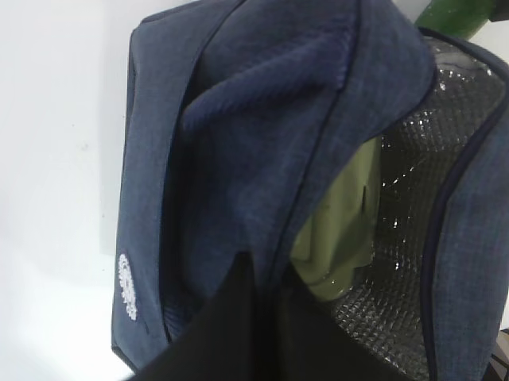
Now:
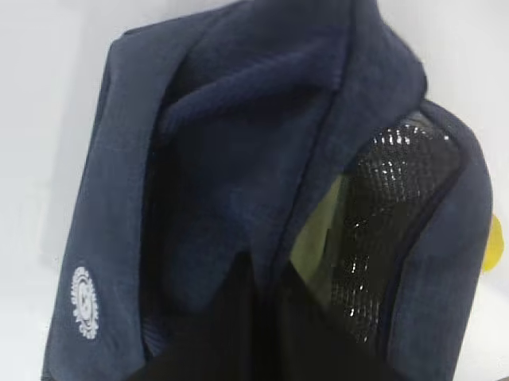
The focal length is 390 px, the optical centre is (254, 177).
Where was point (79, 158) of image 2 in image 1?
[113, 121]
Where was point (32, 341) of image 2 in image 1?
[90, 293]
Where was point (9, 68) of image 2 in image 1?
[40, 43]
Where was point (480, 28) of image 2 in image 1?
out of view
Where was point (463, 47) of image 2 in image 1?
out of view
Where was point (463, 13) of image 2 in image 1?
out of view
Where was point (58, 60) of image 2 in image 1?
[83, 30]
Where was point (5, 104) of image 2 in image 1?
[42, 77]
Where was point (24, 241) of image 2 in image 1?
[73, 203]
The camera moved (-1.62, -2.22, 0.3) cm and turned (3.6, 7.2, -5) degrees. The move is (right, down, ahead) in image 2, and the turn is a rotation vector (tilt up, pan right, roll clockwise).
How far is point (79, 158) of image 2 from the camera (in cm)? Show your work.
In image 1: (113, 121)
Lens distortion: small
With the camera's turn undone = (113, 121) rotated by (-3.6, -7.2, 5) degrees = (61, 129)
Disparity in y = 129 − 158 = -29 px
Pixels from centre = 129 − 177 = -48 px
Depth = (focal length × move down − pixels from centre × move ahead) ÷ disparity = (390 × (-2.22) − (-48) × 0.3) ÷ (-29) = (-865.8 − (-14.4)) ÷ (-29) = -851.4 ÷ (-29) = 29.4 cm
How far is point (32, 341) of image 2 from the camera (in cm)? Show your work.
In image 1: (90, 293)
Lens distortion: small
With the camera's turn undone = (90, 293) rotated by (-3.6, -7.2, 5) degrees = (13, 311)
Disparity in y = 311 − 341 = -30 px
Pixels from centre = 311 − 177 = 134 px
Depth = (focal length × move down − pixels from centre × move ahead) ÷ disparity = (390 × (-2.22) − 134 × 0.3) ÷ (-30) = (-865.8 − 40.2) ÷ (-30) = -906 ÷ (-30) = 30.2 cm
